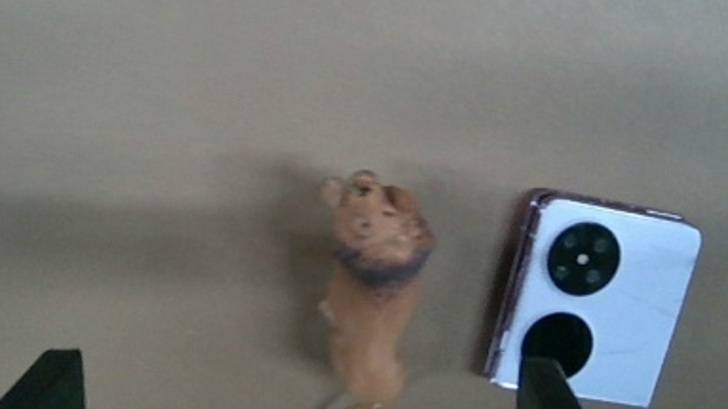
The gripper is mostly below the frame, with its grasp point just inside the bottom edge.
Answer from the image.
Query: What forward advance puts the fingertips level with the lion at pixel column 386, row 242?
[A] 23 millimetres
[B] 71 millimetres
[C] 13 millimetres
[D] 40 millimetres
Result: B
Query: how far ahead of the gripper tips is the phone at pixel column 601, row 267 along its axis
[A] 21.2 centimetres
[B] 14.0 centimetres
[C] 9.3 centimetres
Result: B
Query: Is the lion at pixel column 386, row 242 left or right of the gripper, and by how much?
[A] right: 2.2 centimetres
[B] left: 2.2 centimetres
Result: A
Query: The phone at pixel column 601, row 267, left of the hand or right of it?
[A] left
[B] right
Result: B
